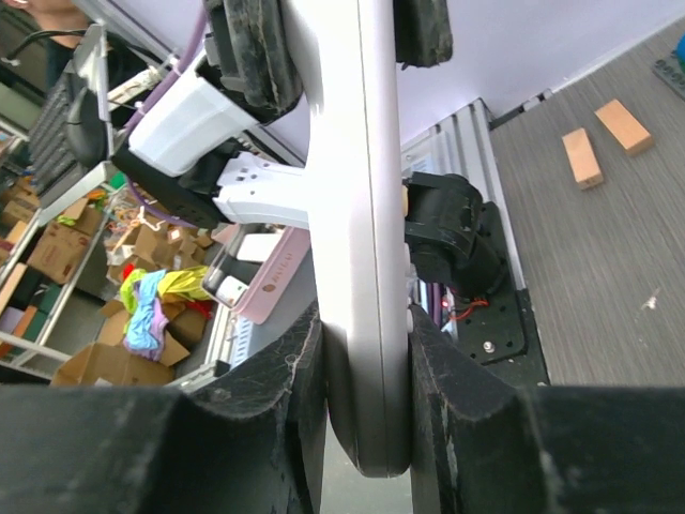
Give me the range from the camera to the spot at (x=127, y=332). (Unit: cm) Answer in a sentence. From where the picture was taken, the spot at (x=127, y=332) is about 275.0 cm away.
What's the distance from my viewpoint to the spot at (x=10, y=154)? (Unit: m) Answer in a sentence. The spot at (x=10, y=154) sits 3.610 m from the camera.
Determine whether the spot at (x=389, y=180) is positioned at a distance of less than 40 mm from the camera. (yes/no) no
